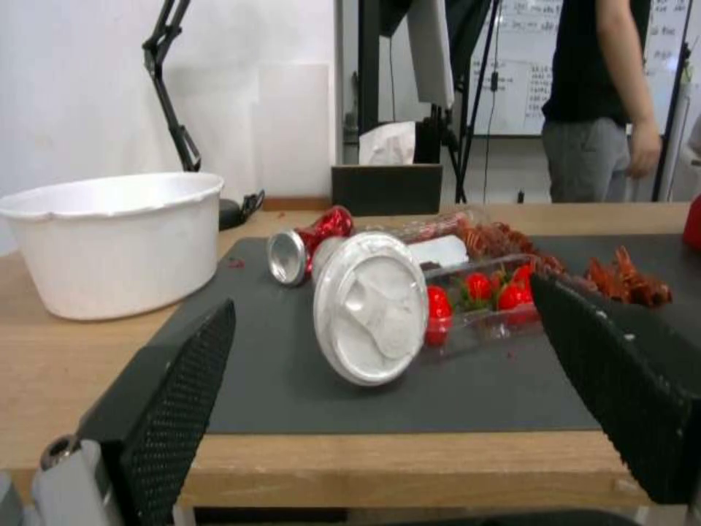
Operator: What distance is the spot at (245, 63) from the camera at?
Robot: 79.0cm
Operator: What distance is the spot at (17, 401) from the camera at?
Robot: 29.3cm
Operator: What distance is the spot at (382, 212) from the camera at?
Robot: 75.9cm
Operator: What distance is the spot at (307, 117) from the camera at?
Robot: 81.2cm
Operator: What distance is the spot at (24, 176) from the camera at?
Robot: 86.1cm
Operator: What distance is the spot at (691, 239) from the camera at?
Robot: 54.9cm
